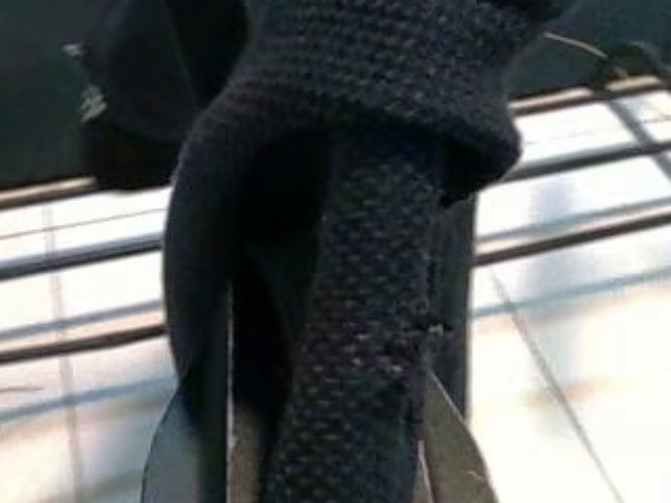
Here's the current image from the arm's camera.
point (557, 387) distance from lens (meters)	1.07
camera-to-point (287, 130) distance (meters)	0.07
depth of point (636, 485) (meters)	1.01
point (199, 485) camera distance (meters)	0.07
